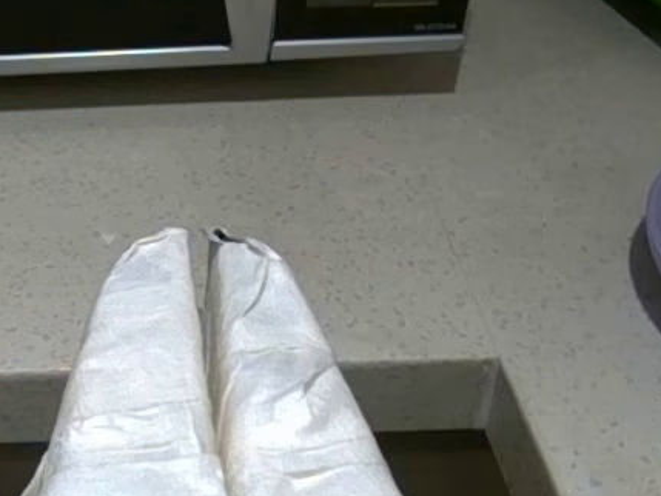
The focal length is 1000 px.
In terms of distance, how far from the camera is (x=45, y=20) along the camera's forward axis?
48.5cm

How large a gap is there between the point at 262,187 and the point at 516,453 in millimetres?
163

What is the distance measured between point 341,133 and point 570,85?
12.7 centimetres

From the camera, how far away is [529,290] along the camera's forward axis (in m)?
0.412

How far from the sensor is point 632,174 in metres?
0.483

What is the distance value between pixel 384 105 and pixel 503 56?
89mm

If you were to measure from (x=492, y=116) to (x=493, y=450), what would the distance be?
19.0 centimetres

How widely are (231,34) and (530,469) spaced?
26.3cm

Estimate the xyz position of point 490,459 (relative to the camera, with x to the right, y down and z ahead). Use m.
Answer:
(0.061, 0.084, 0.412)

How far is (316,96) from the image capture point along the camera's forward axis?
51.8 centimetres

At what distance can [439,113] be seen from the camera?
51.1 centimetres

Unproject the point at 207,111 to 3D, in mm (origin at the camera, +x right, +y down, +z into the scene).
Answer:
(-63, -68, 501)

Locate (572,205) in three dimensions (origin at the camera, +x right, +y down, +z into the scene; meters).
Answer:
(0.099, -0.017, 0.459)

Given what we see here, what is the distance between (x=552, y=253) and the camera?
431 millimetres

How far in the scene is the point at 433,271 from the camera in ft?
1.364

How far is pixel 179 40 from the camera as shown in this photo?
506mm

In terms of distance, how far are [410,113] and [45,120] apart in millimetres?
179

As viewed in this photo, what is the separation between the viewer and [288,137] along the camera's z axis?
486mm
